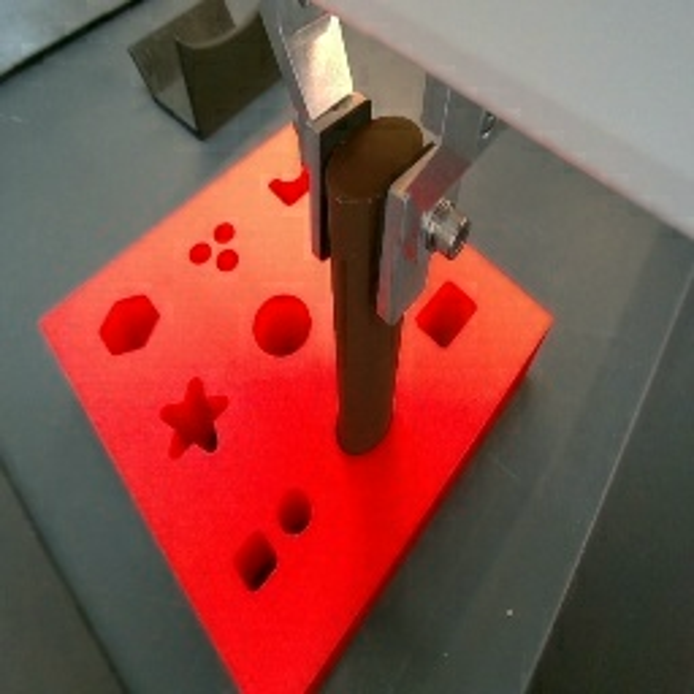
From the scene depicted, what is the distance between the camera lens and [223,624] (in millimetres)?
192

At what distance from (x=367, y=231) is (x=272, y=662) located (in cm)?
14.7

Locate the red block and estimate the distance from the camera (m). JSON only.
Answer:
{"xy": [164, 410], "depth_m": 0.239}

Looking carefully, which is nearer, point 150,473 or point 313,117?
point 313,117

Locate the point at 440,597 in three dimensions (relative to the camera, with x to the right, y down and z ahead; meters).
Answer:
(0.058, 0.106, 0.241)

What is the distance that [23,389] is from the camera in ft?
0.987

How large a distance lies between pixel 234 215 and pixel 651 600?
0.293m

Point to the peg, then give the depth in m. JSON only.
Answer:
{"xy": [367, 329], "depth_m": 0.160}

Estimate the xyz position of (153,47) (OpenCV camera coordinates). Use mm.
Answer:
(-190, -232, 430)

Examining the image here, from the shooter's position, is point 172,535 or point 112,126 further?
point 112,126

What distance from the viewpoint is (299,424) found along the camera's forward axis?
0.234 metres

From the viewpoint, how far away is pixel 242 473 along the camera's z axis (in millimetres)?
222

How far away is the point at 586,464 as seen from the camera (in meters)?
0.273

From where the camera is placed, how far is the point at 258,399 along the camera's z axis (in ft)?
0.788

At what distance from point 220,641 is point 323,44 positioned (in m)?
0.185

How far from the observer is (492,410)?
0.237m

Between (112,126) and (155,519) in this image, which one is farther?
(112,126)

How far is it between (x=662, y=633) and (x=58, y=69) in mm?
632

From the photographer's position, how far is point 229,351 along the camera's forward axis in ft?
0.833
